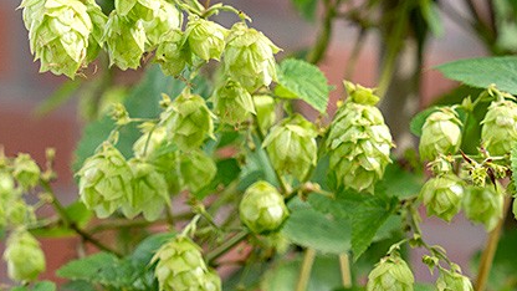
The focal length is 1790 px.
**Question:** I'm curious how long the green hop cone seen at (x=358, y=141) is. Tell me briefly.
**Answer:** The real-world length of the green hop cone seen at (x=358, y=141) comes to approximately 42mm.

**Question:** The green hop cone seen at (x=358, y=141) — depth? Tell me briefly.
**Answer:** In this image, the depth of the green hop cone seen at (x=358, y=141) is roughly 718mm.

**Question:** width of the green hop cone seen at (x=358, y=141)? Tell me briefly.
**Answer:** The span of the green hop cone seen at (x=358, y=141) from edge to edge is 27mm.

